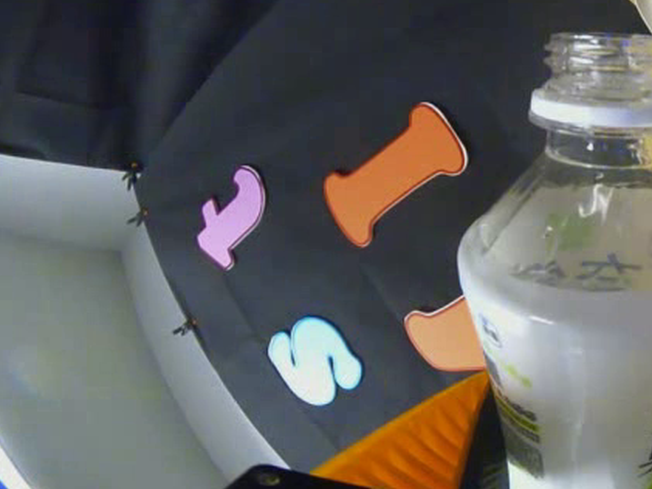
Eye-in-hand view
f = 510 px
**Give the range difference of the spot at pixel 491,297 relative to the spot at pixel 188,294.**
roughly -56.4 in

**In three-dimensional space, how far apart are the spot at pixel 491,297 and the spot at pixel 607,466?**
roughly 2.3 in

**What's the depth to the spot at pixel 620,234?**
roughly 3.0 in

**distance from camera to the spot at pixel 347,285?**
roughly 40.6 in

